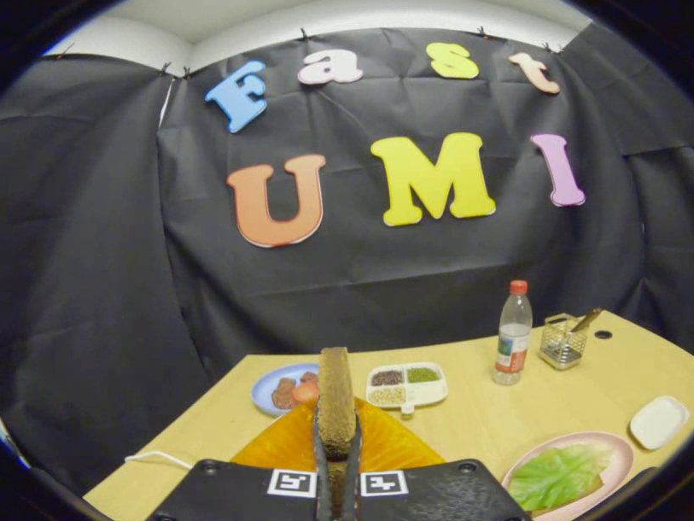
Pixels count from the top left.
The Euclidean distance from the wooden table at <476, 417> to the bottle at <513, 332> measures 18.9cm.
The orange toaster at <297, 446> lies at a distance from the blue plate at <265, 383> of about 54.8cm.
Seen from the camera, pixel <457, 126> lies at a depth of 75.3cm.
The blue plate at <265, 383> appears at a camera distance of 54.5cm.
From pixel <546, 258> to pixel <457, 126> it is 58.4cm.
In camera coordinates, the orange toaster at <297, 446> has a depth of 7.9cm.
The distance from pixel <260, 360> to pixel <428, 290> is 55.6cm.
